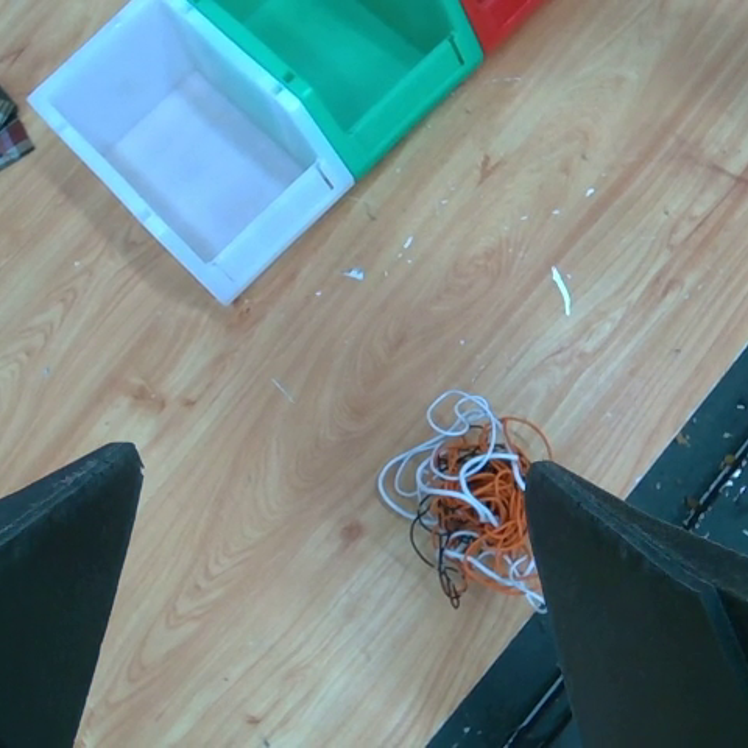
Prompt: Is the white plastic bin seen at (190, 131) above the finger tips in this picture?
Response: Yes

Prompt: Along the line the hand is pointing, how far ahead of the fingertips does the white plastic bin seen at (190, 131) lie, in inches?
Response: About 14.9 inches

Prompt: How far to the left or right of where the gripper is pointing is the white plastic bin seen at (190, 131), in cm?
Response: Left 11.2 centimetres

